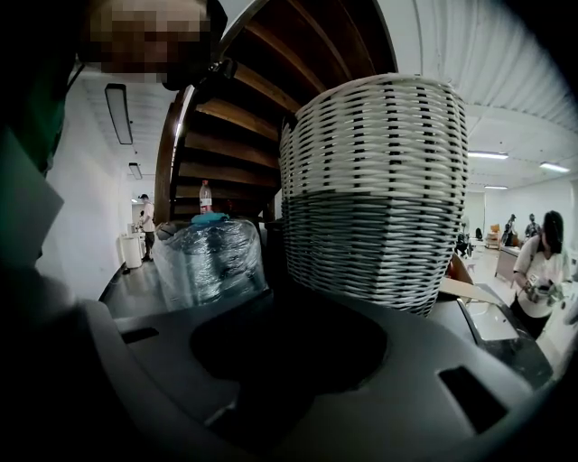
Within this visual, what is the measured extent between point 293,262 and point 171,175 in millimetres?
1511

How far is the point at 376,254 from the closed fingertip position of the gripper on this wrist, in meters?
0.116

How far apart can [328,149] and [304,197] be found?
0.073 m

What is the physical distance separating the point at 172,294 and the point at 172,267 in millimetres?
142

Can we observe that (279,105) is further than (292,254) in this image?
Yes

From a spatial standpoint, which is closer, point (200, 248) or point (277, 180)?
point (200, 248)

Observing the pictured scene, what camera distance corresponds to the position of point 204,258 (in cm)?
52.2

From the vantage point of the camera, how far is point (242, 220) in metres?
0.712

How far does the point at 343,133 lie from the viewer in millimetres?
134

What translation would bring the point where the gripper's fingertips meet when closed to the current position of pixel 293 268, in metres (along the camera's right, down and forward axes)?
(0.014, 0.026, 0.146)

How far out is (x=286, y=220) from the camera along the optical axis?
0.869ft

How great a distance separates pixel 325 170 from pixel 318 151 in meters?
0.029

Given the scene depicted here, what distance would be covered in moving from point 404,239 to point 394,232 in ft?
0.050

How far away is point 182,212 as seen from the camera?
129.1 cm

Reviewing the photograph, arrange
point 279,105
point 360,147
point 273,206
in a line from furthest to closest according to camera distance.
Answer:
1. point 273,206
2. point 279,105
3. point 360,147

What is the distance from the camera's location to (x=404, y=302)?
0.448ft

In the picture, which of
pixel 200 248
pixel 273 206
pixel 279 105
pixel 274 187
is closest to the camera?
pixel 200 248

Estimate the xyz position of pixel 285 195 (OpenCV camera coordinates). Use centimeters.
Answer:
(-0.9, -6.1, 25.8)

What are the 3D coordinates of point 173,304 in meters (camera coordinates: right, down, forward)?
(-0.555, 0.371, 0.479)

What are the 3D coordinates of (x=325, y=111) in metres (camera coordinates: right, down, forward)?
(0.045, -0.147, 0.140)

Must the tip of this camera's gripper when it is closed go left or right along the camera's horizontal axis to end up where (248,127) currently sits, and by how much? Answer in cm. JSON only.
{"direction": "left", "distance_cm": 31.5}

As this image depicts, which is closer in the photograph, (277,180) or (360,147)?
(360,147)

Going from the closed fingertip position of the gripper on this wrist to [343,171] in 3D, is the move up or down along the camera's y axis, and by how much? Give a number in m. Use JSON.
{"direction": "up", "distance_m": 0.117}

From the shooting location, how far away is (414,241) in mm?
122

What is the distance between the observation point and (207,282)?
52.9 cm

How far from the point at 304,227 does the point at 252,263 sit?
589 millimetres

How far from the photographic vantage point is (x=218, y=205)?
160.8 centimetres
